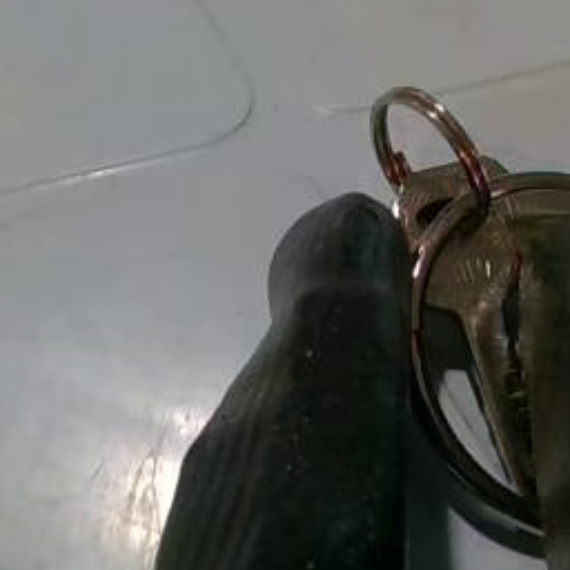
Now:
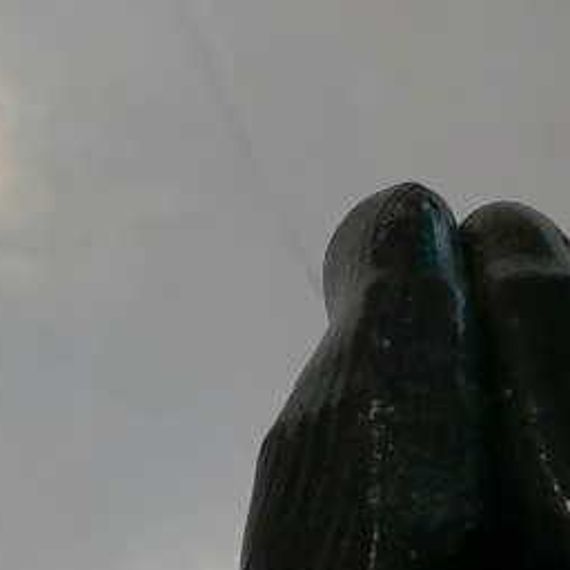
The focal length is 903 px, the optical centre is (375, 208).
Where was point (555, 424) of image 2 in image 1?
on the gripper
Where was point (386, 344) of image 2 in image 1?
on the gripper
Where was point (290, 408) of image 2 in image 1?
on the gripper
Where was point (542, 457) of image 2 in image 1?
on the gripper
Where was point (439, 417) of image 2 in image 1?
on the gripper
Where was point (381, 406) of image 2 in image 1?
on the gripper
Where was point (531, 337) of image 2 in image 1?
on the gripper
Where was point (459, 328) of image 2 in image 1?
on the gripper
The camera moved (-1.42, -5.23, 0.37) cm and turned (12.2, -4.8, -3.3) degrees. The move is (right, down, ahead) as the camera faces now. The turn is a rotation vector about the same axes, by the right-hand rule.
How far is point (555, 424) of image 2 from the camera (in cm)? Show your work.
Match in image 1: it moves with the camera, so can't triangulate
Depth: about 6.2 cm
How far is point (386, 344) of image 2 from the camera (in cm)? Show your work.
Match in image 1: it moves with the camera, so can't triangulate
Depth: about 6.7 cm
